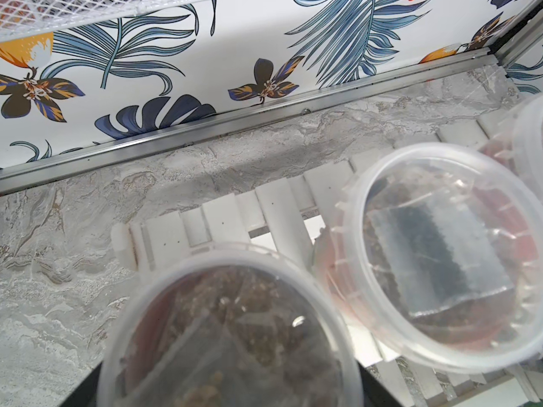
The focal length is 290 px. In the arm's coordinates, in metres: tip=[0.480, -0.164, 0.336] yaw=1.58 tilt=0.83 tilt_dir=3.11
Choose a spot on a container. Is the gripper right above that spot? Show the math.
Container: pixel (441, 257)
Spot straight below the gripper: (220, 338)
Gap right in the picture ≈ 0.069 m
Gap up in the picture ≈ 0.032 m
Picture right, in the arm's axes = (cos(yaw), sin(yaw)) = (cos(1.58), sin(1.58)) = (-0.009, 1.000)
Picture up, in the arm's axes = (-sin(yaw), cos(yaw)) = (-1.000, -0.009)
Move = gap right · picture right + gap up · picture up = 0.069 · (-0.009, 1.000) + 0.032 · (-1.000, -0.009) = (-0.033, 0.069) m
New position = tip + move = (0.480, -0.164) + (-0.033, 0.069) = (0.447, -0.095) m
Length of the move = √((-0.033)² + 0.069²) = 0.076 m
Lined up (within 0.02 m)? 0.076 ≥ 0.02, so no
